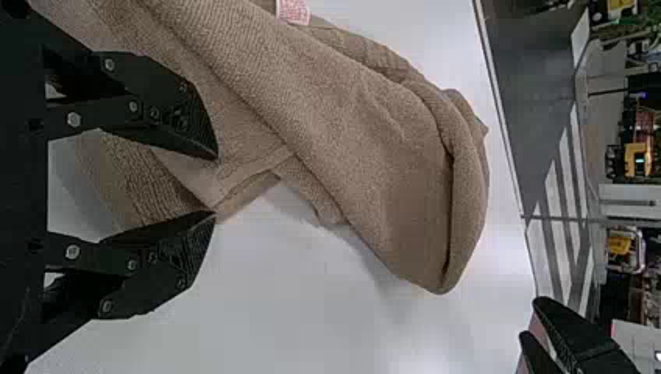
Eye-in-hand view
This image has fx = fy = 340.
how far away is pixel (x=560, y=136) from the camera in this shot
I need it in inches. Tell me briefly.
From the viewpoint of this photo, pixel (x=560, y=136) is 180.8 in away.
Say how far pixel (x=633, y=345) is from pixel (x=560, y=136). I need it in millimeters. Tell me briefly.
Taking depth into account, pixel (x=633, y=345) and pixel (x=560, y=136) are 4842 mm apart.
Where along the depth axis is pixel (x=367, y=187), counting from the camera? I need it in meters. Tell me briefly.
The depth of pixel (x=367, y=187) is 0.271 m.
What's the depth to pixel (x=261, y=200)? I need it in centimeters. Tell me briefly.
Along the camera's viewing axis, pixel (x=261, y=200) is 22.8 cm out.
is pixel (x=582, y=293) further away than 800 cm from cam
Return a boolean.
false
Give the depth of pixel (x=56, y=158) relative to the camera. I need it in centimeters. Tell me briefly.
The z-distance from the camera to pixel (x=56, y=158) is 15.2 cm.
